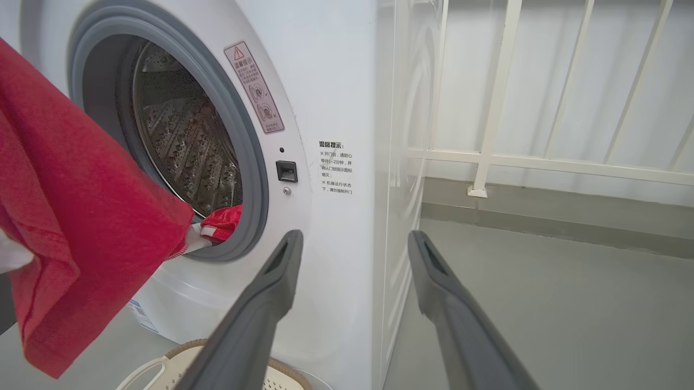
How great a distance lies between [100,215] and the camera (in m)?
0.24

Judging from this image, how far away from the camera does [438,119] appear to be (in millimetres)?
1181

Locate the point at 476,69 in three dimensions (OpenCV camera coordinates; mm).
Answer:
(543, -617, 1085)

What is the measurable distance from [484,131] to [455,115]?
0.19 m

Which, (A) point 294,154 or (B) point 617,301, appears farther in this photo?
(B) point 617,301

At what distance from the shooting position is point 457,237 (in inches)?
40.09

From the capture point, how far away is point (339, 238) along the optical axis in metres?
0.28

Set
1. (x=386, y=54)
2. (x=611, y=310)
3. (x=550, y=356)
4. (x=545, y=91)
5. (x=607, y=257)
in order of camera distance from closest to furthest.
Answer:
(x=386, y=54), (x=550, y=356), (x=611, y=310), (x=607, y=257), (x=545, y=91)

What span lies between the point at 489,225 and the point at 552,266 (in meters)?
0.26

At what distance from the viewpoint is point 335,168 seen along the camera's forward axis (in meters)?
0.24

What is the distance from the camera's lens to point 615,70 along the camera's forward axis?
0.90 m

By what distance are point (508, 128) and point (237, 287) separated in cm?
122.8

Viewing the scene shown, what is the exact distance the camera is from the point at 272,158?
283 mm

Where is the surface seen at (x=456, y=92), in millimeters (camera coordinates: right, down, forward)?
(480, -546, 1147)

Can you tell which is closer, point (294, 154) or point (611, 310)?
point (294, 154)

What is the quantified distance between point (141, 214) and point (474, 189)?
118.2 centimetres

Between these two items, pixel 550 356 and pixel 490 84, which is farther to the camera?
pixel 490 84

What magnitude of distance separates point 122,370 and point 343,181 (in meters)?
0.74

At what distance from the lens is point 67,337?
23.5 cm

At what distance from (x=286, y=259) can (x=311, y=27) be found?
18.2 cm

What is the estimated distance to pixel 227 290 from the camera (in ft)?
1.44

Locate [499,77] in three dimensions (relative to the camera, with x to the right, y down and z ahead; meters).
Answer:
(0.543, -0.501, 0.925)

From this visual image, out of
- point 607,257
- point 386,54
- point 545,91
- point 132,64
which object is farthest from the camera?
point 545,91
